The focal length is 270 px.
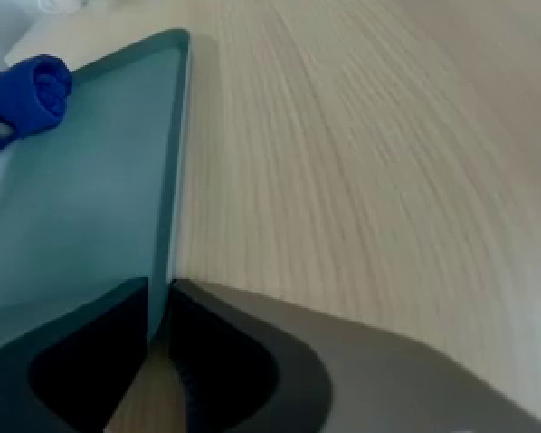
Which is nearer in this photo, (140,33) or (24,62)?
(24,62)

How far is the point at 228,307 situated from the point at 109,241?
0.081m

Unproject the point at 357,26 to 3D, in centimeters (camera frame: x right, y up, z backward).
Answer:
(6.5, 11.6, -15.6)

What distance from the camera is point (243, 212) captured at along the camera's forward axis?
12.4 centimetres

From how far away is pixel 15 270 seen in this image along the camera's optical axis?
123mm

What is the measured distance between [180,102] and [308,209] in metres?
0.105

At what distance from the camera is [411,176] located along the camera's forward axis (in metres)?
0.115

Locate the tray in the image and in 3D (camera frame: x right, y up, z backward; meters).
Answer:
(60, 183), at (-0.137, 0.016, -0.144)

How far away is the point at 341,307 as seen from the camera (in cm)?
10.3

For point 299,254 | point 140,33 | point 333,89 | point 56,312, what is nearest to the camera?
point 56,312

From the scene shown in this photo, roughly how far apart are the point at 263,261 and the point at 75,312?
7.1cm

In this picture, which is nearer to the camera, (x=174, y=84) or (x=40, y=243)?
(x=40, y=243)

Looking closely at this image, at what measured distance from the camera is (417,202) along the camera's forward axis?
11.1 centimetres

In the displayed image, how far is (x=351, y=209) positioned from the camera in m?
0.116

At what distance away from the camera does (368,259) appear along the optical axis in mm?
107

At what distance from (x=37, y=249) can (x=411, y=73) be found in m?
0.236

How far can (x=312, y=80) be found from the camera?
146mm

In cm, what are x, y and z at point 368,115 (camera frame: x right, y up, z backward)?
(4.9, 4.6, -13.0)
